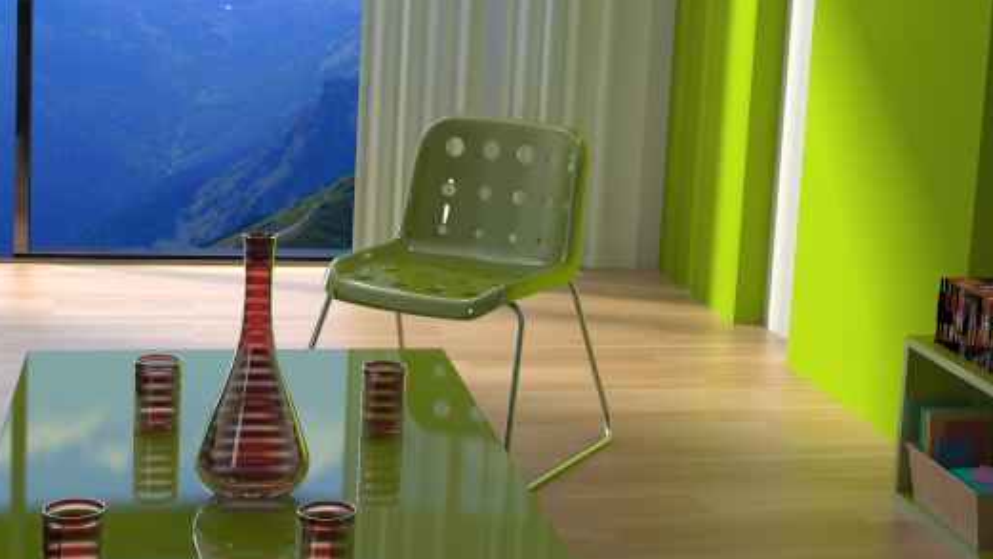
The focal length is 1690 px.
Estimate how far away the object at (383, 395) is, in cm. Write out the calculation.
Edges: (384, 360), (380, 439)
Physical size ≈ 13.6 cm
Size in pixels = √((384 − 380)² + (439 − 360)²) = 79 px
Distance = focal length × physical size / size in pixels = 1690 × 13.6 / 79 = 290.9 cm
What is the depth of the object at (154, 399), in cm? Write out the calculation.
Edges: (158, 353), (156, 435)
Physical size ≈ 13.7 cm
Size in pixels = √((158 − 156)² + (435 − 353)²) = 82 px
Distance = focal length × physical size / size in pixels = 1690 × 13.7 / 82 = 282.4 cm
